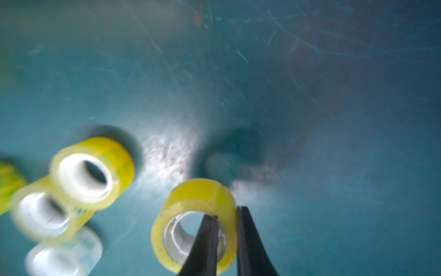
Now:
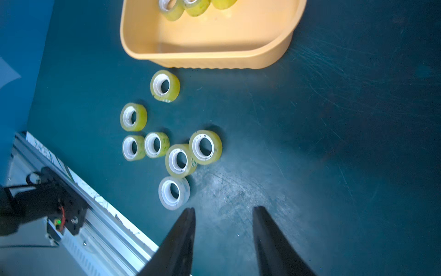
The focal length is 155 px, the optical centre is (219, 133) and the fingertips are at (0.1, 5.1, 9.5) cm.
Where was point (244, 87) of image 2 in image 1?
[140, 33]
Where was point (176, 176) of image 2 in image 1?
[53, 240]
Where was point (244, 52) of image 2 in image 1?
out of view
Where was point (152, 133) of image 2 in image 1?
out of view
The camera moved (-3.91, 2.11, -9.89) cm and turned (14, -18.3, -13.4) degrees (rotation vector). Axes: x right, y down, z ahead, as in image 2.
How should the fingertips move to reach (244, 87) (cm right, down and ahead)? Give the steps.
In image 1: (140, 33)
Lens distortion: small
Corrected for the turn = (140, 33) rotated by (-14, 18.3, 13.4) degrees = (216, 78)
Parallax in x = 216 - 244 = -28 px
Pixels from centre = 216 - 219 = -3 px
Depth = (focal length * move right - pixels from centre * move ahead) / parallax = (155 * (-3.91) - (-3) * (-9.89)) / (-28) = (-606.05 - 29.67) / (-28) = -635.72 / (-28) = 22.7 cm
Right of the camera: about 3.7 cm
Down from the camera: about -6.3 cm
Offset = (right, down, depth) - fingertips = (3.7, -6.3, 22.7) - (0.1, 5.1, 9.5) = (3.6, -11.4, 13.2) cm
Between the fingers? no
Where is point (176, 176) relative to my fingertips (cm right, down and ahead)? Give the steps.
In image 1: (53, 240)
Lens distortion: small
Corrected for the turn = (53, 240) rotated by (-14, 18.3, 13.4) degrees = (98, 231)
Parallax in x = 98 - 176 = -78 px
Pixels from centre = 98 - 219 = -121 px
Depth = (focal length * move right - pixels from centre * move ahead) / parallax = (155 * (-3.91) - (-121) * (-9.89)) / (-78) = (-606.05 - 1196.69) / (-78) = -1802.74 / (-78) = 23.1 cm
Right of the camera: about -6.4 cm
Down from the camera: about 5.9 cm
Offset = (right, down, depth) - fingertips = (-6.4, 5.9, 23.1) - (0.1, 5.1, 9.5) = (-6.5, 0.8, 13.6) cm
Between the fingers? no
